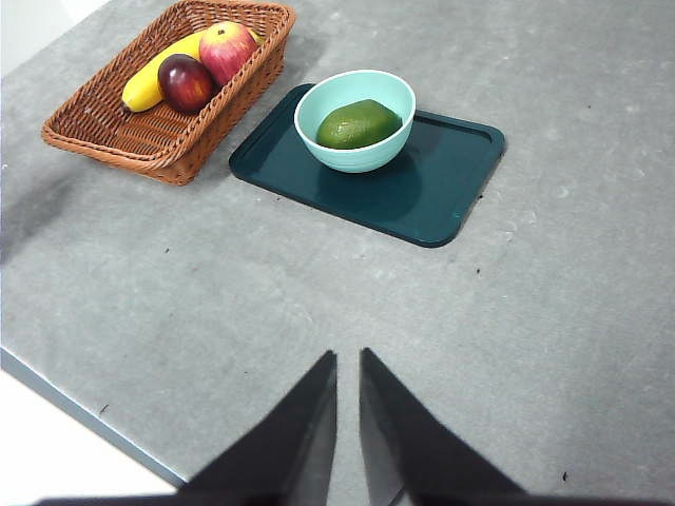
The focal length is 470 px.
(1) Depth of the avocado near column 359, row 124 from the viewer? (Unit: inches)
Solution: Approximately 18.4 inches.
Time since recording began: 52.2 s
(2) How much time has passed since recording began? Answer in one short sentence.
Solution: 52.2 seconds have passed since recording began.
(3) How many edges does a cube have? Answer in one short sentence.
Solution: A cube has 12 edges.
(4) How far does the spot at column 62, row 51 sit from the avocado near column 359, row 124? (Unit: inches)
Solution: That's roughly 22.4 inches.
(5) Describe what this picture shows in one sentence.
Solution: A gripper's dark fingers reach over a grey surface holding a wicker basket of fruit and a dark tray with a light turquoise bowl that has a green fruit in it.
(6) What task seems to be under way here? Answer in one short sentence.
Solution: The gripper seems to be sorting or moving fruit between containers.
(7) For this photo, is the spot at column 80, row 148 or the spot at column 62, row 51 closer to the camera?
Solution: the spot at column 80, row 148
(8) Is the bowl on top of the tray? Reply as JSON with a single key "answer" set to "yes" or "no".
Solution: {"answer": "yes"}
(9) How far does the spot at column 278, row 393 lie from the point of view of this shot? (Unit: inches)
Solution: The camera is 14.7 inches from the spot at column 278, row 393.
